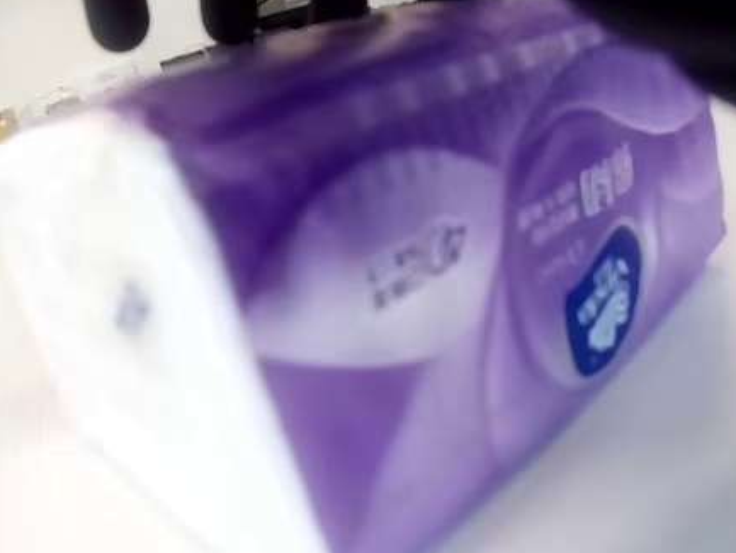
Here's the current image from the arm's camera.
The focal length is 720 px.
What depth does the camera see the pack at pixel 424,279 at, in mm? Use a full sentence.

The distance between the lens and the pack at pixel 424,279 is 80 mm.

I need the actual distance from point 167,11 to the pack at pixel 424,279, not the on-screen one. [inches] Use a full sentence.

The distance from point 167,11 to the pack at pixel 424,279 is 265.1 in.

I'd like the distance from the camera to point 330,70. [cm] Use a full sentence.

Looking through the camera, point 330,70 is about 7.3 cm away.

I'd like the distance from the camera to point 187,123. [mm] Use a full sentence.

The distance from the camera to point 187,123 is 64 mm.

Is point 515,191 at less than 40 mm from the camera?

No.

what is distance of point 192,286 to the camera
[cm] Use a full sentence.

Relative to the camera, point 192,286 sits at a depth of 6.7 cm.

